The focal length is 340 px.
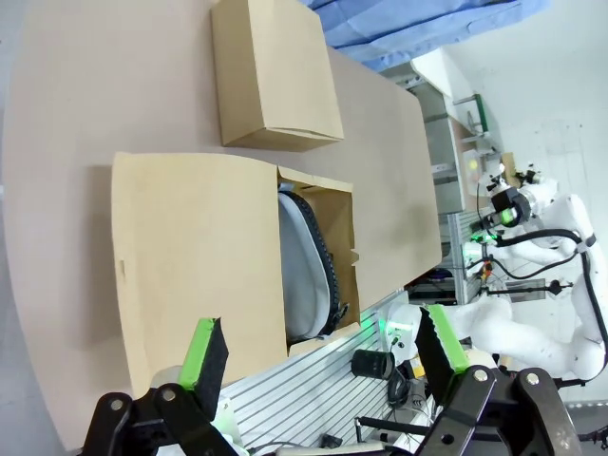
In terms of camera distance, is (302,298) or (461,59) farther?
(461,59)

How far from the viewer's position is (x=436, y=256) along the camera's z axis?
1.116 meters

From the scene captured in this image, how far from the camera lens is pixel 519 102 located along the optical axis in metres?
2.422

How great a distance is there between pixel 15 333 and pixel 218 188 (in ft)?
0.901

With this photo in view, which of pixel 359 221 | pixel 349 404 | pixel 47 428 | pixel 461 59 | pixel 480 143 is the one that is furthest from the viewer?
pixel 461 59

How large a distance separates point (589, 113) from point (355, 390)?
9.505 ft

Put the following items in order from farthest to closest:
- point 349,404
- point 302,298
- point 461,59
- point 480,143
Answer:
point 461,59
point 480,143
point 349,404
point 302,298

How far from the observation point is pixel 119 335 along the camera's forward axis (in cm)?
33.2

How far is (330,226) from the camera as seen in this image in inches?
23.33

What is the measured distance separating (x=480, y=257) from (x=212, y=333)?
7.096ft

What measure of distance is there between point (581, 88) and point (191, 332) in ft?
10.670

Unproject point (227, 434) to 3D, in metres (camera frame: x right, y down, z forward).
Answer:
(-0.142, 0.375, 0.556)

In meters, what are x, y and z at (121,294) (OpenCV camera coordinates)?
(-0.166, 0.055, 0.279)

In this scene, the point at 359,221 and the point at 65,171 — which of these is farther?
the point at 359,221

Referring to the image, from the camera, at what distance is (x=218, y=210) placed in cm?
36.1

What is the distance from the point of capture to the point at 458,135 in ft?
6.203

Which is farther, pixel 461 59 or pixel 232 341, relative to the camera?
pixel 461 59

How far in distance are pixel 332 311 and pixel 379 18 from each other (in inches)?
24.38

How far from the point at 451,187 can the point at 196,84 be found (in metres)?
1.871

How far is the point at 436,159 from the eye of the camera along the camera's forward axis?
2.008 m

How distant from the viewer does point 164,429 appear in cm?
8.6

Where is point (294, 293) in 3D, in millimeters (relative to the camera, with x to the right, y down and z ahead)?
(-12, 81, 459)

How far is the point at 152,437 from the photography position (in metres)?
0.086
